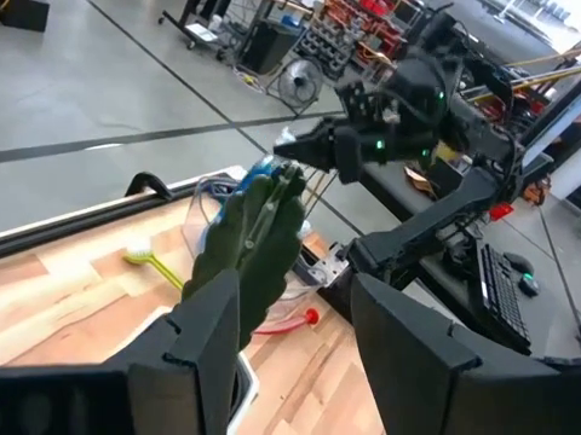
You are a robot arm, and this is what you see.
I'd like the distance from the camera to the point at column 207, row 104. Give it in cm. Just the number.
325.1
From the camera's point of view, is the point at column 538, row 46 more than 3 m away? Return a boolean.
True
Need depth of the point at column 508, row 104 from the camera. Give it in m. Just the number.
1.123
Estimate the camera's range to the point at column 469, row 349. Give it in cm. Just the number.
6.7
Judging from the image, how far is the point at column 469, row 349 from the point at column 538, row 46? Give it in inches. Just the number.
214.8
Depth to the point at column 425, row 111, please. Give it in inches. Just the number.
18.8
